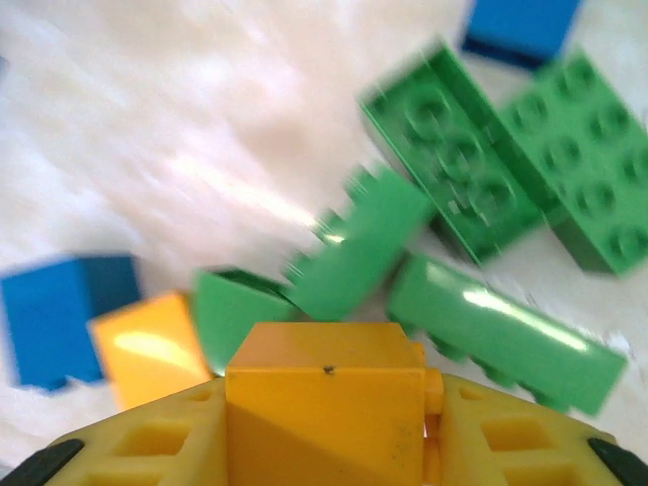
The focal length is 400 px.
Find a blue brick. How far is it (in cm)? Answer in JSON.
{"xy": [53, 299], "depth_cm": 12.8}
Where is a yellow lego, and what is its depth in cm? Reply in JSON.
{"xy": [147, 346], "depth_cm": 12.2}
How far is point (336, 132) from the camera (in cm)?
14.7
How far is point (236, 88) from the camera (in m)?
0.15
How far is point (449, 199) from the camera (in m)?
0.12
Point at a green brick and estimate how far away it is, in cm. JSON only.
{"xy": [520, 346], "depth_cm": 11.4}
